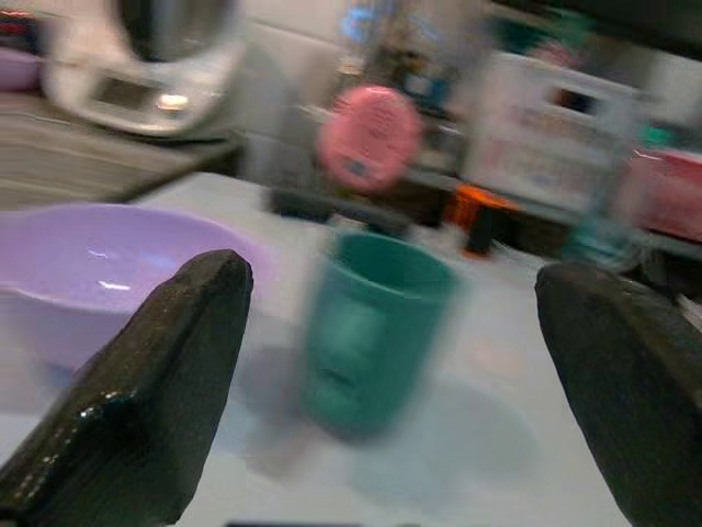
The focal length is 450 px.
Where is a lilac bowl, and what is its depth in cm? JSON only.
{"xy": [79, 264], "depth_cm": 26.9}
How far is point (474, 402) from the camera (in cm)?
30.0
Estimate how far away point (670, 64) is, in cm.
84.6
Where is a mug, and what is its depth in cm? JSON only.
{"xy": [384, 295], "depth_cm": 20.3}
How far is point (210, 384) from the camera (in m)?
0.077
